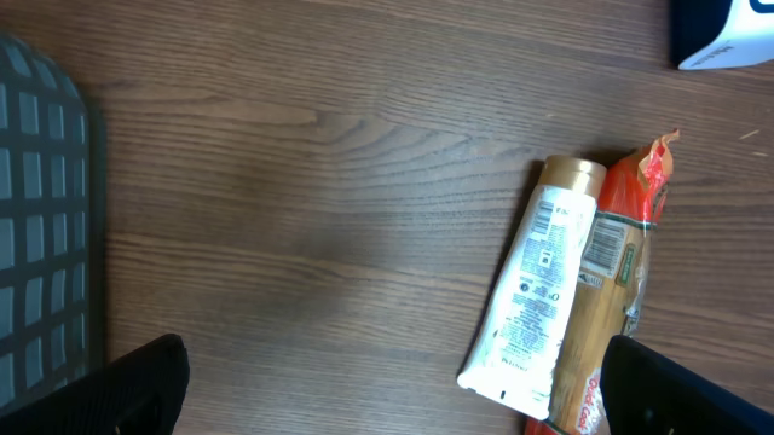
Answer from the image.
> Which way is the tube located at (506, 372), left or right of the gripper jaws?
The answer is right.
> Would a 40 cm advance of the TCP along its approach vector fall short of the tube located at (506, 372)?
No.
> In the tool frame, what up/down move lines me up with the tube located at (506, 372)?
You'd move 18.8 cm down.
